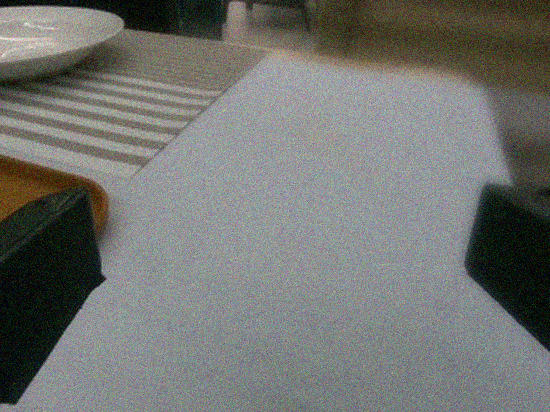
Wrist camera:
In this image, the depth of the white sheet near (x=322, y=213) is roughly 8.6 in.
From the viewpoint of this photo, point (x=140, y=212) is 8.4 in away.
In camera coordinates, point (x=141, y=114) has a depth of 12.1 in.
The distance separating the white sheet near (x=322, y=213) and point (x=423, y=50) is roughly 54.8 in.
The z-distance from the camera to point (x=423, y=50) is 54.4 in.
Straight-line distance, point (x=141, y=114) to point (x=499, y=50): 56.3 in.
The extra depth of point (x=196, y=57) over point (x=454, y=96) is 2.3 in.
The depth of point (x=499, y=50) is 52.3 in.
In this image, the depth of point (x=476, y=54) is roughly 53.1 in.
